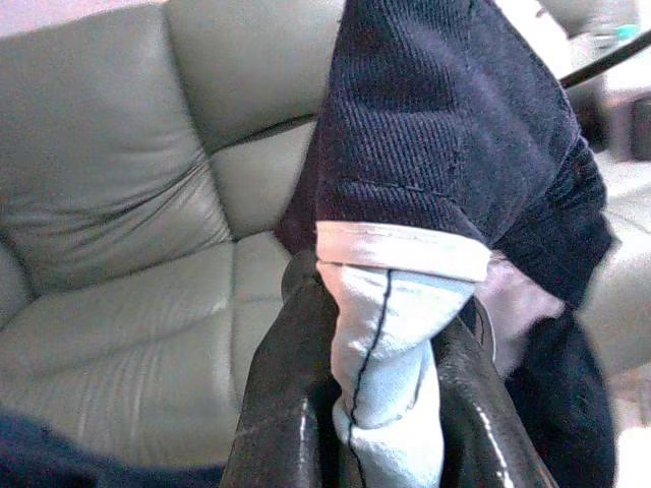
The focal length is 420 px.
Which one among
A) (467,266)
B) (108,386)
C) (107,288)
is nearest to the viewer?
(467,266)

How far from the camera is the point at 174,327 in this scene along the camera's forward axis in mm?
731

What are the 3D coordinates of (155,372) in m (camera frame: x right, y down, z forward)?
(-0.275, 0.202, 0.640)

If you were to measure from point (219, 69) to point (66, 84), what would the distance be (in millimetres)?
309

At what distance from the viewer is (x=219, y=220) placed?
3.171 feet

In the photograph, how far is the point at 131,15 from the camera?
87.2 cm

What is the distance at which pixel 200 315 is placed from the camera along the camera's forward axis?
29.44 inches

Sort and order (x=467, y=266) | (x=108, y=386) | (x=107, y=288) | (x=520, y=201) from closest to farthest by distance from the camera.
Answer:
1. (x=467, y=266)
2. (x=520, y=201)
3. (x=108, y=386)
4. (x=107, y=288)

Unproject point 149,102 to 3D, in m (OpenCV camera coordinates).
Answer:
(-0.393, -0.307, 0.882)

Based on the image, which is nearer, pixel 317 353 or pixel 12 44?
pixel 317 353

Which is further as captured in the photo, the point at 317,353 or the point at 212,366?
the point at 212,366

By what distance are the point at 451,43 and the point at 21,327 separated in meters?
1.000

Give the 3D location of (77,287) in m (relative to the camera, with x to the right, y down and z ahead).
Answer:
(-0.557, 0.095, 0.897)

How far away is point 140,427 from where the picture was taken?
0.583m

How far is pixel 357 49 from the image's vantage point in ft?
0.203

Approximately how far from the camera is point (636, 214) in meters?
0.730

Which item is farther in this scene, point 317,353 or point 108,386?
point 108,386

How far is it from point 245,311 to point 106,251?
15.19 inches

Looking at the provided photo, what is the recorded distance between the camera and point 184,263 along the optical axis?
90.6cm

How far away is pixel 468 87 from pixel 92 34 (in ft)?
3.351

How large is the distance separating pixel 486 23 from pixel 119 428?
67.9 cm

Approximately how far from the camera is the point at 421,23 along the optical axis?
0.198ft
